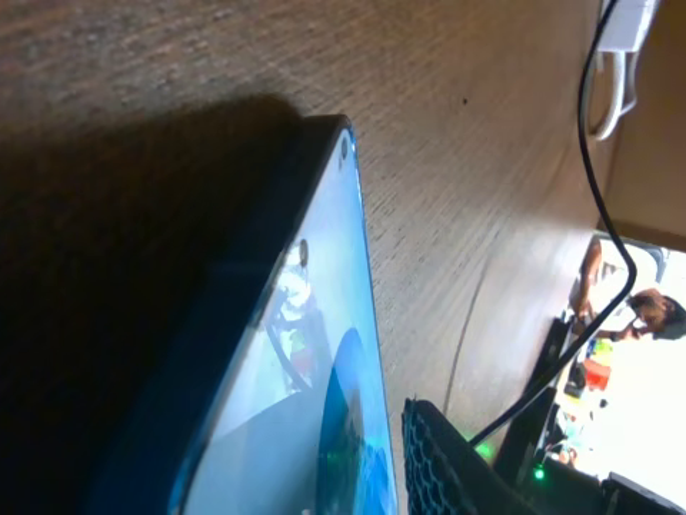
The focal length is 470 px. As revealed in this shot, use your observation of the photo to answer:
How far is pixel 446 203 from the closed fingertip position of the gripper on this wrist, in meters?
0.085

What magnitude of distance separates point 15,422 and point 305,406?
1.49 inches

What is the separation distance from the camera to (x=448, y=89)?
0.133 metres

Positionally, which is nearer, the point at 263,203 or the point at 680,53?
the point at 263,203

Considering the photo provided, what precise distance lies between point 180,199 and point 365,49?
0.053m

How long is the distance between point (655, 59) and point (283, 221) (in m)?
0.764

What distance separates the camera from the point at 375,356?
0.332 feet

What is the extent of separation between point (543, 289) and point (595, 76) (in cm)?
17.6

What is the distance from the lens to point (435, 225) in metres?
0.151

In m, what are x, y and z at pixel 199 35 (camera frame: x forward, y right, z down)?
(0.064, -0.020, -0.030)

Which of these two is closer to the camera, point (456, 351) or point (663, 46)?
point (456, 351)

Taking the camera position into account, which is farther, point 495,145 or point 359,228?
point 495,145

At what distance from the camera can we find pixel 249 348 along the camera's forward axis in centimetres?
6.0

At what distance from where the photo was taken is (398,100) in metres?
0.112

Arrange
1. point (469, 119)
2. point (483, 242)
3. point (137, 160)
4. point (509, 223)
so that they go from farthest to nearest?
point (509, 223) > point (483, 242) > point (469, 119) > point (137, 160)

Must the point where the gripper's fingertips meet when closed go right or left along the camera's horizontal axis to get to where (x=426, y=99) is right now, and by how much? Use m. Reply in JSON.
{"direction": "right", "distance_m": 0.022}

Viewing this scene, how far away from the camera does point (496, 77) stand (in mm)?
165

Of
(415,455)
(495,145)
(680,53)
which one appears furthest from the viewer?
(680,53)

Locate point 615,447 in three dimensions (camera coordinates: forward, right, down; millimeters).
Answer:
(2735, 1638, 1139)

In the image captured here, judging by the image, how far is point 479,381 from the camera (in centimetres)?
27.2

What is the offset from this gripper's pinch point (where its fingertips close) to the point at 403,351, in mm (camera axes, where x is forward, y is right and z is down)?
(60, 20, -3)

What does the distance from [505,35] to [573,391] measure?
319.3 centimetres

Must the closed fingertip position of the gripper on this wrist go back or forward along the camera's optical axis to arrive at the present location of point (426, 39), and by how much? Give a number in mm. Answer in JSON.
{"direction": "forward", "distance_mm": 20}

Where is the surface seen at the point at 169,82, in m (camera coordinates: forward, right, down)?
(0.062, -0.023, -0.023)

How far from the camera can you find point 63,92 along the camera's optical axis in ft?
0.169

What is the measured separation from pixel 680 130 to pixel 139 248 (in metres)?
0.816

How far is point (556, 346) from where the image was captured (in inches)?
21.99
